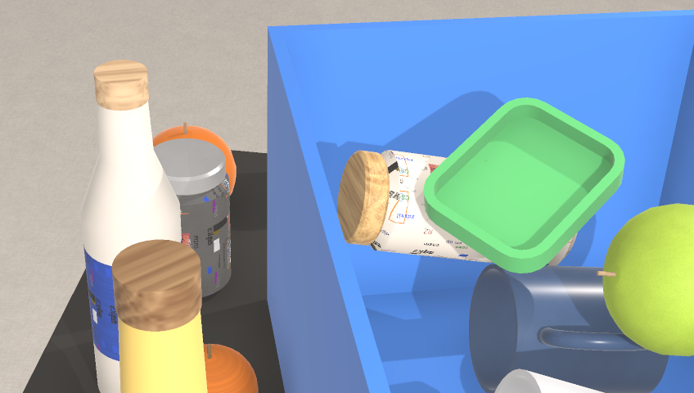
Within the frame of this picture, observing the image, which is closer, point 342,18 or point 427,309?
point 427,309

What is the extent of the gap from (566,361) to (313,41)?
25.5 centimetres

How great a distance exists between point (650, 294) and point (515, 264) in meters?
0.08

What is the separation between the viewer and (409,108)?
80.1 centimetres

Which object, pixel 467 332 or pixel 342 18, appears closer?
pixel 467 332

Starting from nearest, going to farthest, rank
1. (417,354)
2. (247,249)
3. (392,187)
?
(392,187) → (417,354) → (247,249)

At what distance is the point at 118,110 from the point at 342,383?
8.87 inches

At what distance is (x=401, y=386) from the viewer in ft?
2.62

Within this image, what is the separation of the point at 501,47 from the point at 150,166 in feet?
0.82

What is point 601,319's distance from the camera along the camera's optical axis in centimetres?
70.9

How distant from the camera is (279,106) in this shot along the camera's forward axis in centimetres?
72.1

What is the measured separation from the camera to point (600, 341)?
668 millimetres

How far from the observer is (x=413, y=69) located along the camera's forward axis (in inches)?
30.90

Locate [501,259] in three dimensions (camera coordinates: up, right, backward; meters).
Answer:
(-0.035, 0.086, -0.663)

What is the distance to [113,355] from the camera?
754 mm

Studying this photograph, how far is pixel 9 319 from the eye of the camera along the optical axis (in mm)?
2286

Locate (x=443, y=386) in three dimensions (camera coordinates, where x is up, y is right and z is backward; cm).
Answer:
(-12.8, 6.5, -80.2)
